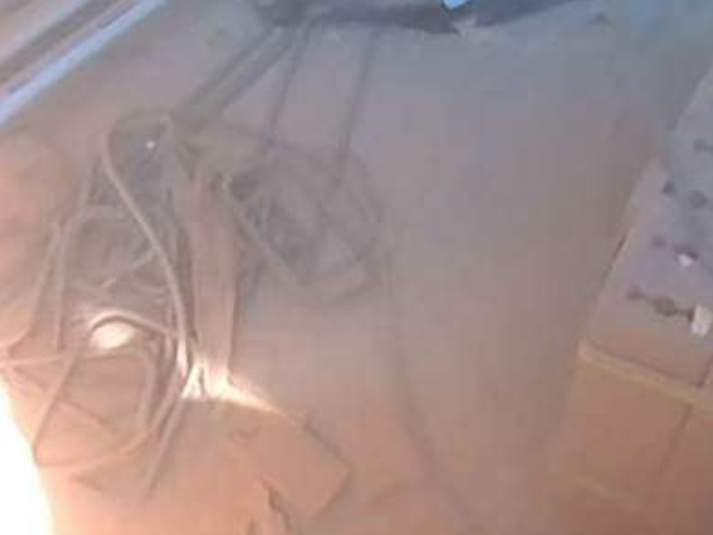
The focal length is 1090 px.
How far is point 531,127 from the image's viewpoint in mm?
977

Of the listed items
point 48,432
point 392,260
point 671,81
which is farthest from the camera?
point 671,81

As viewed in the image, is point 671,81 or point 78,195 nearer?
point 78,195

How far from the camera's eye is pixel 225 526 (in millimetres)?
702

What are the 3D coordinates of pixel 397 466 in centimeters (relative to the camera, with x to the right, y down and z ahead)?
(2.9, 13.7, 75.2)

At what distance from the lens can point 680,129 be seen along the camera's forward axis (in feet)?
1.991

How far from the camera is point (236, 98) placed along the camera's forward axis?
0.944 metres

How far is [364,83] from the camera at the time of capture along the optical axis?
949 millimetres

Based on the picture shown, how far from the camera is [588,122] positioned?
98.2 cm

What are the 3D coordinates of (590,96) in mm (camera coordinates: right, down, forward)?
(214, -156, 981)

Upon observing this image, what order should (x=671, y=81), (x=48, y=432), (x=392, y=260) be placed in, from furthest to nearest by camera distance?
(x=671, y=81), (x=392, y=260), (x=48, y=432)

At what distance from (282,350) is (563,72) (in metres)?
0.389

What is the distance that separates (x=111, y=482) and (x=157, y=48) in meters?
0.475

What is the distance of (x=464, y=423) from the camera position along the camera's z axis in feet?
2.435

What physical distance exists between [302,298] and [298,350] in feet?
0.122

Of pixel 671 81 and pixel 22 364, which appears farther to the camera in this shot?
pixel 671 81

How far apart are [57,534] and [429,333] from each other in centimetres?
28.3

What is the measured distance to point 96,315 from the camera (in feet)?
2.563

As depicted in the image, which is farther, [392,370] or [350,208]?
[350,208]

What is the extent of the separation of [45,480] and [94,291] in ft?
0.460

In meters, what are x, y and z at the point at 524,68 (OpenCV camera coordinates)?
(0.152, -0.179, 0.974)

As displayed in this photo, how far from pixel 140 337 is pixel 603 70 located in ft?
1.584

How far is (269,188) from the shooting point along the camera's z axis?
2.843ft
